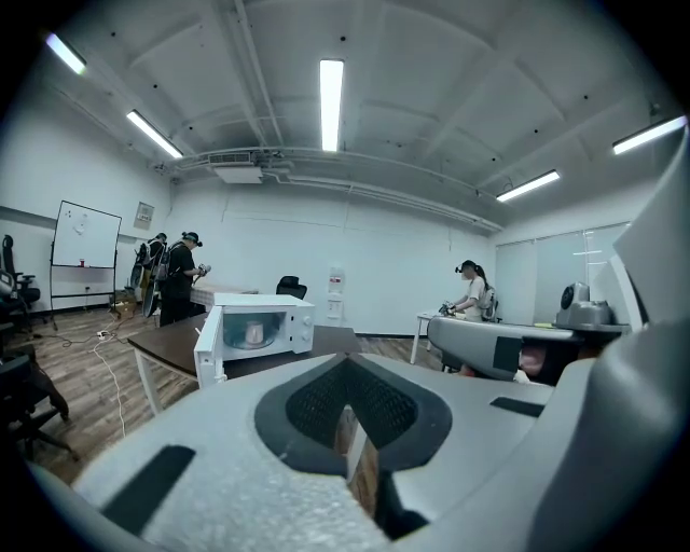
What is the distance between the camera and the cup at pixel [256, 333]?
67.7cm
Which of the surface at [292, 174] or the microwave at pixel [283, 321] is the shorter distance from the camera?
the microwave at pixel [283, 321]
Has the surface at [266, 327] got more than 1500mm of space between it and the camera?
no
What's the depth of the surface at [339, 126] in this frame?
146.5cm
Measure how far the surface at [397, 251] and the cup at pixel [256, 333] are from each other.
306.1cm
